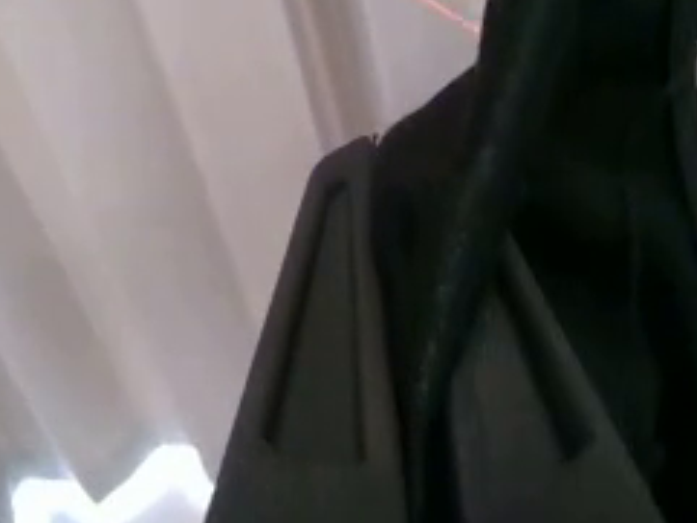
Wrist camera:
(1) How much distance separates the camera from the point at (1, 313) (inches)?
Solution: 49.1 inches
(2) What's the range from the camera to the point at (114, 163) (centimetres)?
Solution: 114.3 centimetres
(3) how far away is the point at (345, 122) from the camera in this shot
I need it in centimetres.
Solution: 121.1 centimetres
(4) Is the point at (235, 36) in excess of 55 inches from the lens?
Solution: No
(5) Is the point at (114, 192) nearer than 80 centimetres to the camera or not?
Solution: No
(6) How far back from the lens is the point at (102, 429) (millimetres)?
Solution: 1426 millimetres
